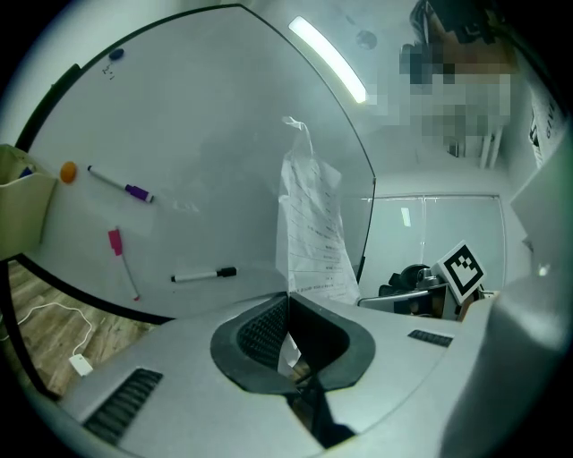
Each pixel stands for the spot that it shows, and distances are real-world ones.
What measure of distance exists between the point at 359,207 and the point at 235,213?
627mm

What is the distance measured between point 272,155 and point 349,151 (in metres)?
0.448

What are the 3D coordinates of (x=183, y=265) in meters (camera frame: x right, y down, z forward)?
(-0.174, 0.063, 0.196)

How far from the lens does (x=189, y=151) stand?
18.4cm

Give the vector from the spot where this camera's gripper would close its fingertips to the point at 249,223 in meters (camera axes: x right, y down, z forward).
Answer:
(-0.083, -0.064, 0.160)

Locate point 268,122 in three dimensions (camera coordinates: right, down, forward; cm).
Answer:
(-4.3, -25.0, 27.0)

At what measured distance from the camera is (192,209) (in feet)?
0.660

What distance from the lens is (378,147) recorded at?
1.744 metres

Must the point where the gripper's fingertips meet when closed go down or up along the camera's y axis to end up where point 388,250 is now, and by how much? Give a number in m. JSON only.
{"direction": "down", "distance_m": 0.258}

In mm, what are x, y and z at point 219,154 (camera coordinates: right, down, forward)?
(-122, -137, 218)

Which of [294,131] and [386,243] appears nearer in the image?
[294,131]

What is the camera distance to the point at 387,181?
170.6 centimetres

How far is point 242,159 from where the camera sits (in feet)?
0.808

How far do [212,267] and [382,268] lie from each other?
2040 millimetres

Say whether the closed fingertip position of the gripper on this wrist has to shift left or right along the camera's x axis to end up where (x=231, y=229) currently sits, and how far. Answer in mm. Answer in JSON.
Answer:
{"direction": "left", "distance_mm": 113}

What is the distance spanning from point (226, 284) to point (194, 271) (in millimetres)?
69

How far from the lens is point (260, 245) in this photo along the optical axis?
0.290m

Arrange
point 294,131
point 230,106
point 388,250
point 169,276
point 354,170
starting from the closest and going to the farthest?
point 169,276, point 230,106, point 294,131, point 354,170, point 388,250

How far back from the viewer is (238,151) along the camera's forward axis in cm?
23.9

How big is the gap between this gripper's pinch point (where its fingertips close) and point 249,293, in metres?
0.213

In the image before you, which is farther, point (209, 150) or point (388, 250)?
point (388, 250)

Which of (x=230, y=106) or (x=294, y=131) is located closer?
(x=230, y=106)

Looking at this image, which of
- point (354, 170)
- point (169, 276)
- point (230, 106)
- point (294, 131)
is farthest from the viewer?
point (354, 170)

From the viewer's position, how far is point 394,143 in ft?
5.082

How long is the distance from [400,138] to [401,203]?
1.019m

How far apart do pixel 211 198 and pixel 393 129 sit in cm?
266.0

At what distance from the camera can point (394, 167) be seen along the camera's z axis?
5.344 ft
